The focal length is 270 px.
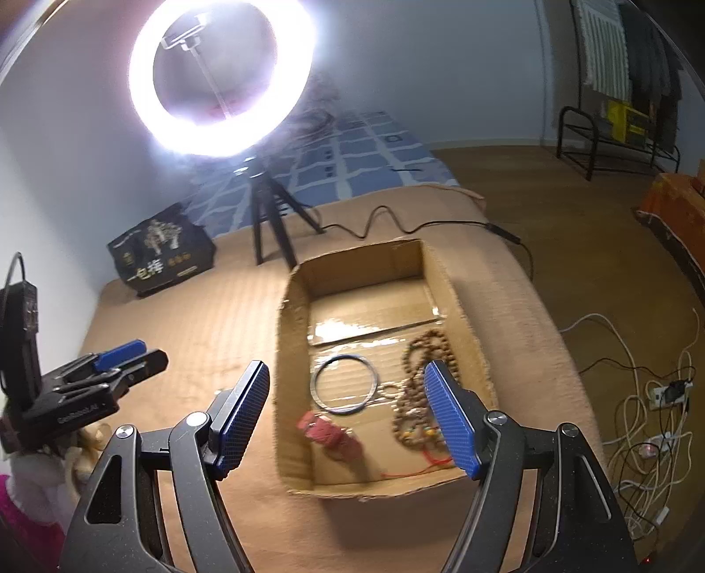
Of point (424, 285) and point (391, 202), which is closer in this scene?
point (424, 285)

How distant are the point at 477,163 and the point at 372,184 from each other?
3.390 ft

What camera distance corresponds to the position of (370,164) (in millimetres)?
690

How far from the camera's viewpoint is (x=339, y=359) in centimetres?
29.5

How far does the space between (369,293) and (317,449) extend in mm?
200

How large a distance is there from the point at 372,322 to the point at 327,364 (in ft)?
0.234

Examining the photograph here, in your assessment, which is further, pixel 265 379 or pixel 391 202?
pixel 391 202

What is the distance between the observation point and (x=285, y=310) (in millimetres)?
292

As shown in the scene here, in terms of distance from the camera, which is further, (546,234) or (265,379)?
(546,234)

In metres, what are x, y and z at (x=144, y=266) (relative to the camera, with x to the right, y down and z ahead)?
(-0.429, -0.055, 0.455)

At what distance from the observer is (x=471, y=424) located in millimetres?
72

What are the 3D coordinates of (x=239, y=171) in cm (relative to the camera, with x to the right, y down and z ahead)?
(-14.7, -16.6, 32.4)

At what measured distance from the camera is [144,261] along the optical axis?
45.1cm

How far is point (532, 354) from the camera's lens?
0.807 feet

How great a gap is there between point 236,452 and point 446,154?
5.547 ft

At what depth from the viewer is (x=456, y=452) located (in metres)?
0.074

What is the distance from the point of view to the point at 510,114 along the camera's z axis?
3.990 ft
